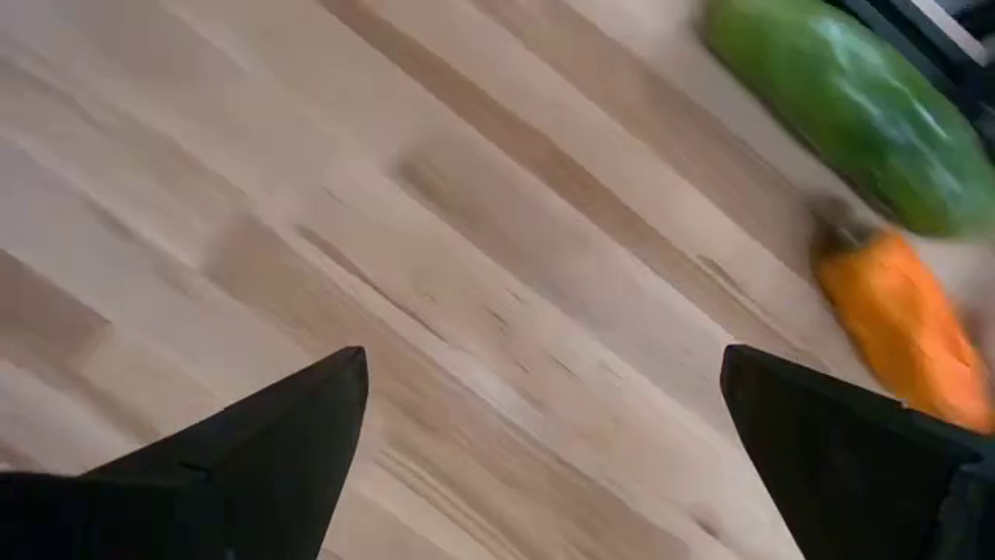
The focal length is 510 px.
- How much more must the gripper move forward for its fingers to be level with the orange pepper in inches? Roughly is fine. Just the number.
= 4
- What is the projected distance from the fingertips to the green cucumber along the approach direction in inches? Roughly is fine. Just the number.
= 5
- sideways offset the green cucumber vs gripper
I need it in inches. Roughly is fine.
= right: 5
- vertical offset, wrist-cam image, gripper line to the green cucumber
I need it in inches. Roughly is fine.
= up: 2
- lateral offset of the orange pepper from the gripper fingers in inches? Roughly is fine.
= right: 7
